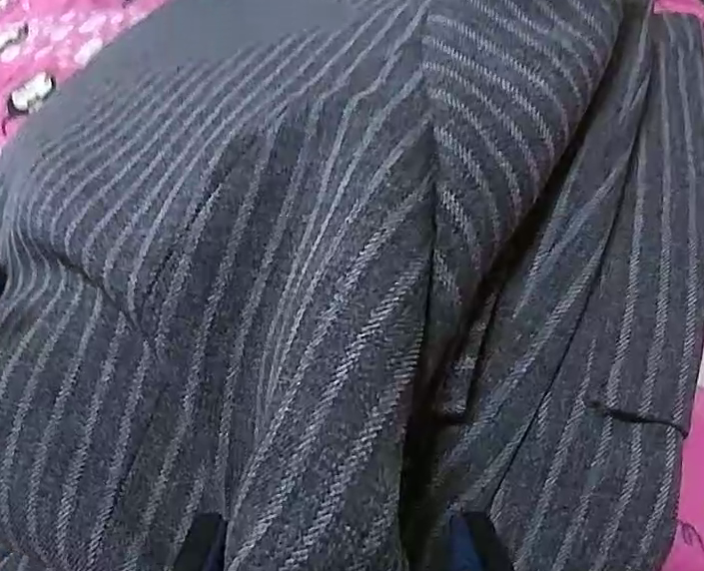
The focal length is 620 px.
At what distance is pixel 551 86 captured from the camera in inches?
5.29

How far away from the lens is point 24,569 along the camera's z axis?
121 millimetres

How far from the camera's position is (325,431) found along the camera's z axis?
0.090m

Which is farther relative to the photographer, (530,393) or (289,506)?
(530,393)

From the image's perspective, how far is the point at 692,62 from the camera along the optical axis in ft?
0.672

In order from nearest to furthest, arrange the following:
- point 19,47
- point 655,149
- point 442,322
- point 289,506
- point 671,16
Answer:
point 289,506
point 442,322
point 655,149
point 671,16
point 19,47

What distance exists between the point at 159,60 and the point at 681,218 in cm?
17.7

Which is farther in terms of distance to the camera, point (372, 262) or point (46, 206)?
point (46, 206)

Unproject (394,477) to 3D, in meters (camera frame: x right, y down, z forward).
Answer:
(0.007, 0.030, 0.093)

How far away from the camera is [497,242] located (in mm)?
120

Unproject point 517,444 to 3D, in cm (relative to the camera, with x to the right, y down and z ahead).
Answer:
(3.3, 3.1, 11.6)

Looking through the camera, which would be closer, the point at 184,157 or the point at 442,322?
the point at 442,322

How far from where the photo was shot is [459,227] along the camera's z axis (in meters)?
0.113

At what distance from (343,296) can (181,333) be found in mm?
37

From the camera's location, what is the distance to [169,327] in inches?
4.60

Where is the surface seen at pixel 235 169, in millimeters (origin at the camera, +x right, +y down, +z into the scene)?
(-23, -24, 123)

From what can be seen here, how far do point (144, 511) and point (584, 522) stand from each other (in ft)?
0.290

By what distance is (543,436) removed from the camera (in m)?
0.118

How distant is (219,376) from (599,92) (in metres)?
0.125

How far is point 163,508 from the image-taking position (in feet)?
0.375

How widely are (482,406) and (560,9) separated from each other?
110 mm

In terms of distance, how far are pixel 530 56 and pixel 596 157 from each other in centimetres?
3.1

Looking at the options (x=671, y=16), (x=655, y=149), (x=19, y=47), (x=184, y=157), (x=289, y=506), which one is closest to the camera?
(x=289, y=506)
